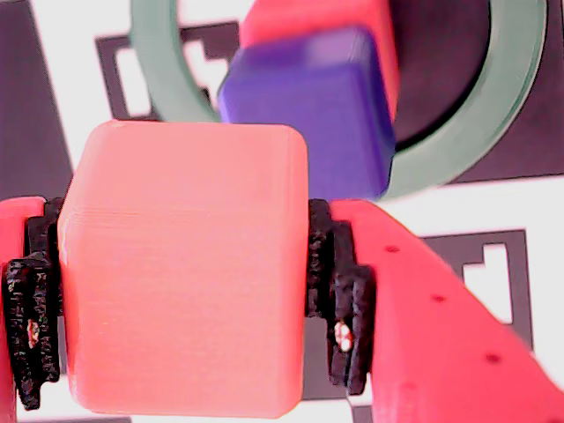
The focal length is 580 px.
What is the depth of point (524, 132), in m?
0.25
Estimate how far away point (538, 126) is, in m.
0.25
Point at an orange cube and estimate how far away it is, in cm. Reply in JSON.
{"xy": [182, 220], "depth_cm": 10.6}
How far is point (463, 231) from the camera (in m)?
0.27
